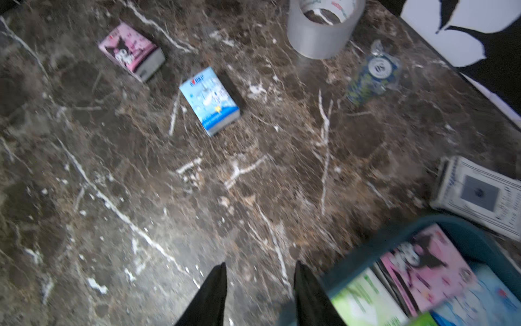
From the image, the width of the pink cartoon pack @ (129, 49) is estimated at 2 inches.
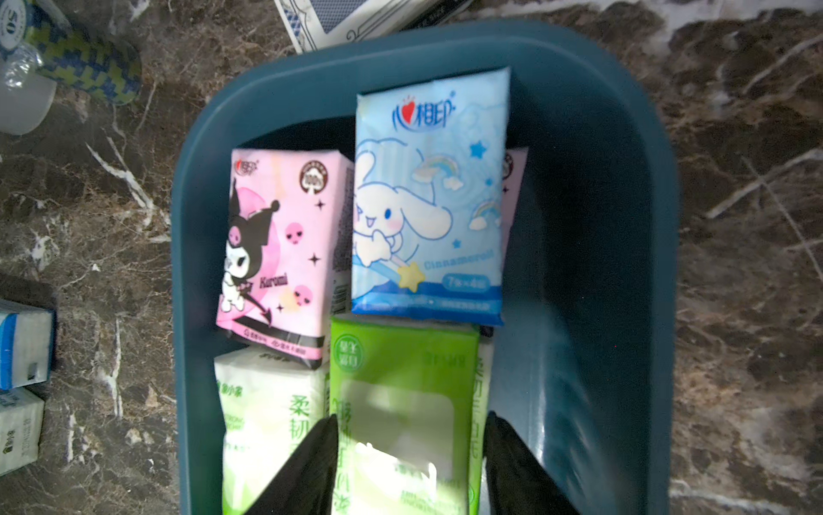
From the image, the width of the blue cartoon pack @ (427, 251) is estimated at 2 inches.
